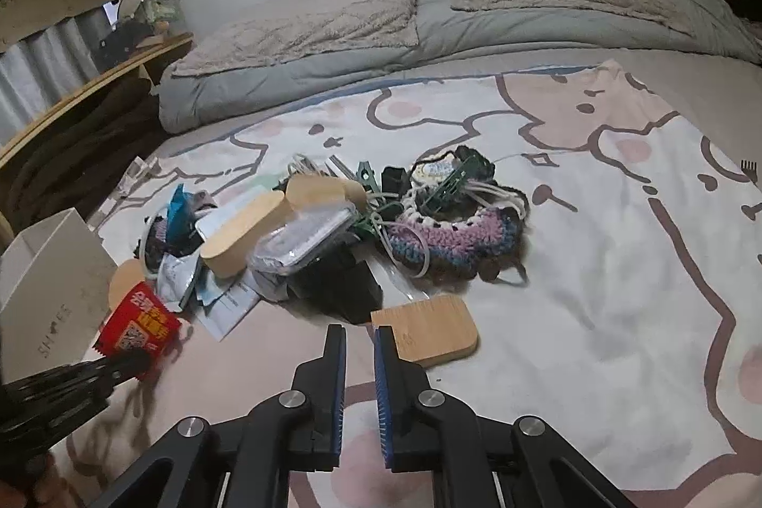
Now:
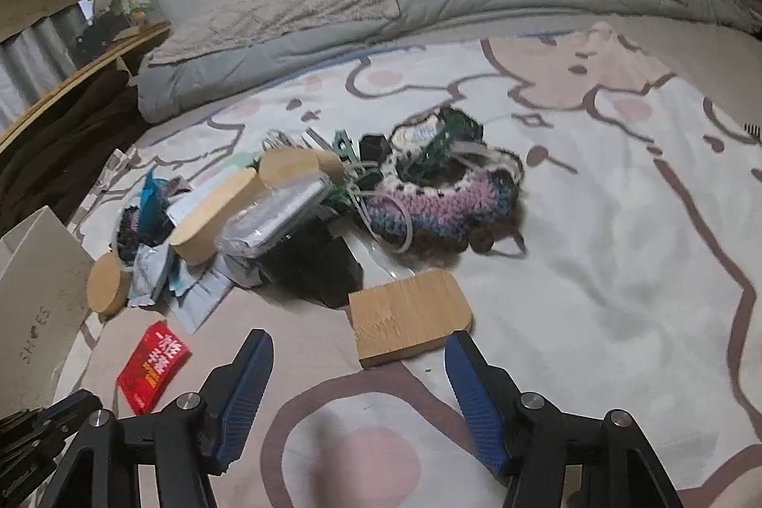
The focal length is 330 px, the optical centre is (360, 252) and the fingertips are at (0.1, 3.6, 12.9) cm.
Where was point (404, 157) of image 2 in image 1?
[423, 191]
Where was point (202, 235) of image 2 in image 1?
[233, 251]
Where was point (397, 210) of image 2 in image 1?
[416, 240]
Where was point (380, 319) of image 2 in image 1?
[398, 335]
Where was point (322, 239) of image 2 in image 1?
[348, 262]
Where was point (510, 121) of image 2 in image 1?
[520, 159]
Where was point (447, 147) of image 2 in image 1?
[462, 185]
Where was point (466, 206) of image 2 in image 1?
[477, 239]
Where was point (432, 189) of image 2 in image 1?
[447, 223]
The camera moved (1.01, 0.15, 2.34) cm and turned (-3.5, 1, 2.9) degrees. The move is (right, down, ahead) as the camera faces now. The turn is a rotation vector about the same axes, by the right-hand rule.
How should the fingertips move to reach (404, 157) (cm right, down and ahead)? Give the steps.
Same point in image 1: (423, 191)
Lens distortion: small
With the camera's turn undone = (423, 191) rotated by (3.5, -1, -2.9) degrees = (414, 167)
Shift in x = 414 - 404 = 10 px
Pixels from centre = 414 - 360 = 54 px
Depth = (focal length * move right - pixels from centre * move ahead) / shift = (330 * 1.01 - 54 * 2.34) / 10 = (333.3 - 126.36) / 10 = 206.94 / 10 = 20.7 cm
Right of the camera ~ 2.9 cm
Down from the camera ~ -6.2 cm
Offset = (right, down, depth) - fingertips = (2.9, -6.2, 20.7) - (0.1, 3.6, 12.9) = (2.8, -9.8, 7.8) cm
Between the fingers? no
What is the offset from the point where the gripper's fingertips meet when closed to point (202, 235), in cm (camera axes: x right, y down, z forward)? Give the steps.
Same point in image 1: (233, 251)
Lens distortion: too large to triangulate
Depth by eye ~ 21.5 cm
Right of the camera ~ -11.3 cm
Down from the camera ~ -1.2 cm
Offset = (right, down, depth) - fingertips = (-11.3, -1.2, 21.5) - (0.1, 3.6, 12.9) = (-11.4, -4.8, 8.6) cm
Between the fingers? no
